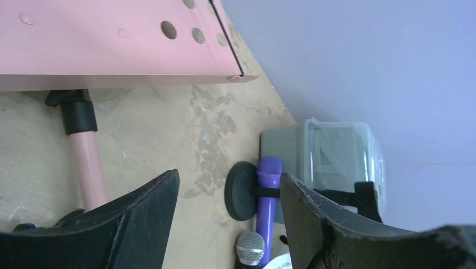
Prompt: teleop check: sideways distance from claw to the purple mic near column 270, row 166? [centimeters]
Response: right: 6.1

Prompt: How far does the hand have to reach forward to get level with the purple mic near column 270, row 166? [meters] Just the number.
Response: 0.176

